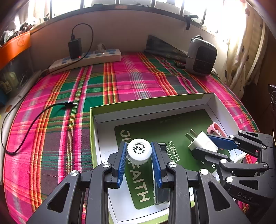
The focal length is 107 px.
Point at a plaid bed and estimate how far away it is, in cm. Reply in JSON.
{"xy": [138, 81], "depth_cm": 23.9}
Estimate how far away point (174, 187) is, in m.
0.055
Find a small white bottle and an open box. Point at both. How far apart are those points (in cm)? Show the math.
Small white bottle: at (139, 151), depth ~ 11.5 cm
Open box: at (151, 107), depth ~ 16.3 cm
Difference across the image ~ 5.8 cm
Depth difference = 16.3 - 11.5 = 4.8 cm
Straight-line distance = sqrt(difference across the image**2 + depth difference**2) = sqrt(5.8**2 + 4.8**2) = 7.5 cm
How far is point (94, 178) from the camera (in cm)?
6.1
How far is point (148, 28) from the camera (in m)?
0.317
